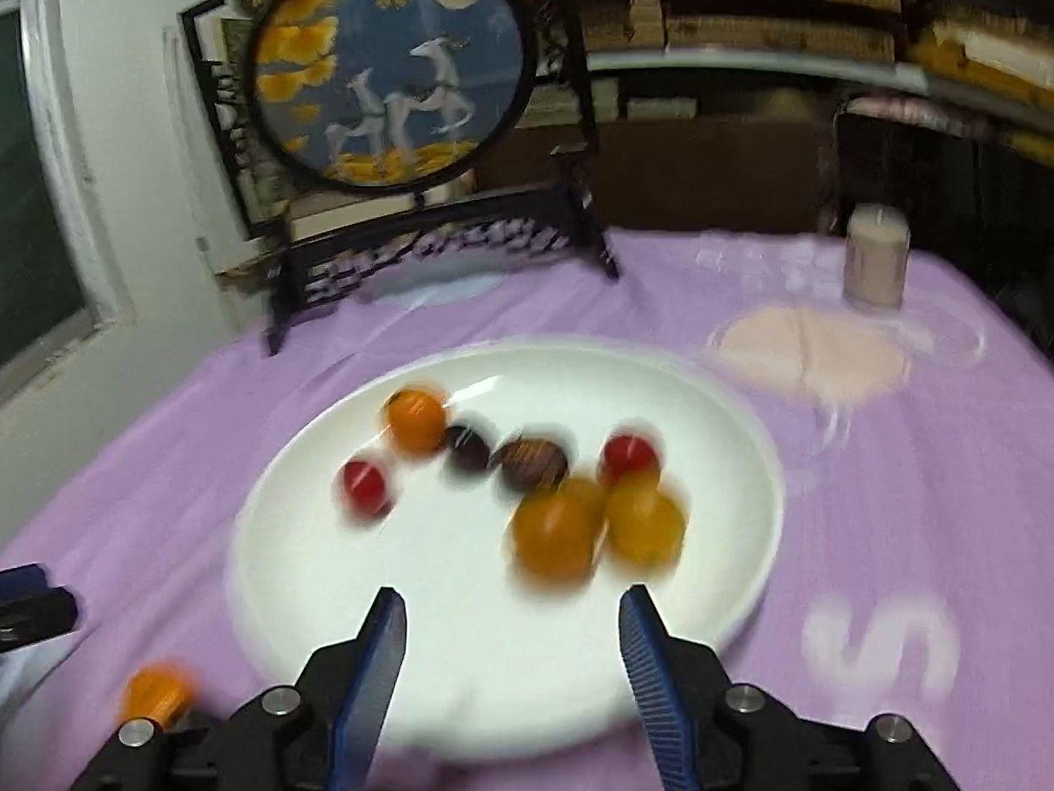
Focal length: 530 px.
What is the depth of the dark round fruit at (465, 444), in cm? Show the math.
Physical span ≈ 2.8 cm
Opposite edges: (460, 424), (474, 474)
Apparent span = √((474 − 460)² + (474 − 424)²) = 52 px
Depth = focal length × physical span / apparent span = 530 × 2.8 / 52 = 28.5 cm
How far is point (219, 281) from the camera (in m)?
1.279
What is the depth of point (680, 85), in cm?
94.0
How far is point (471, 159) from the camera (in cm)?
48.5
